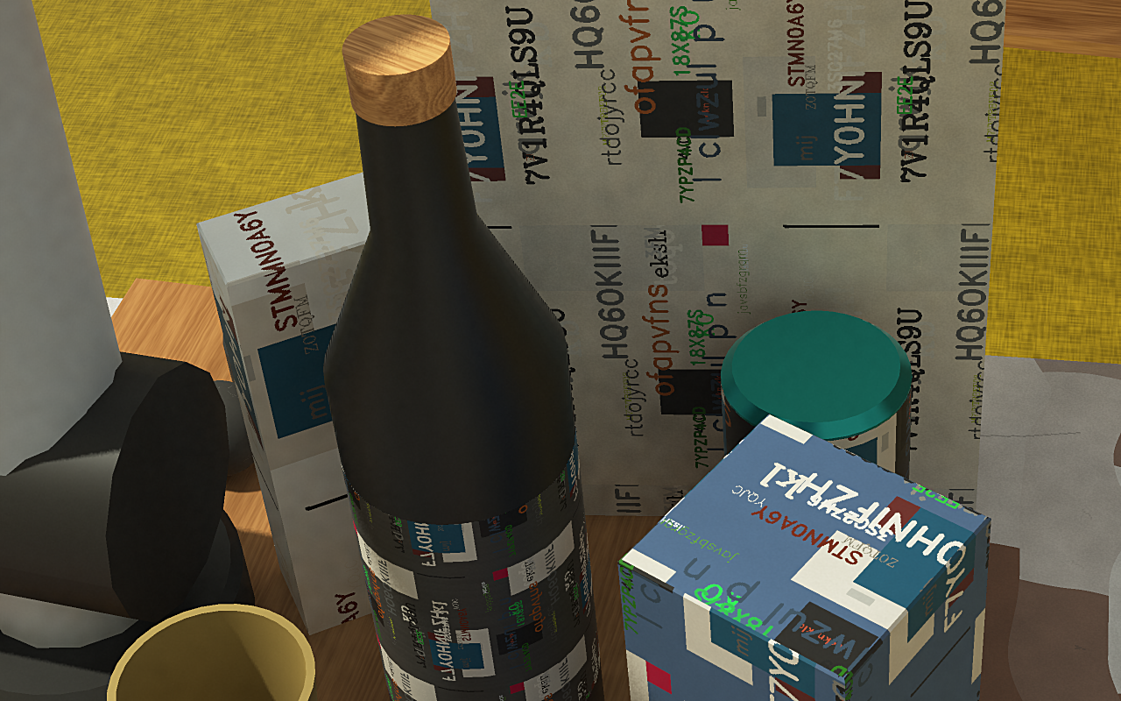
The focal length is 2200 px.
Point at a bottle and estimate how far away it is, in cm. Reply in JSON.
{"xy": [454, 411], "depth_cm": 65.2}
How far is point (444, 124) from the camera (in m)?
0.615
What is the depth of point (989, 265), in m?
0.781
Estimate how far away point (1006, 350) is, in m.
1.854
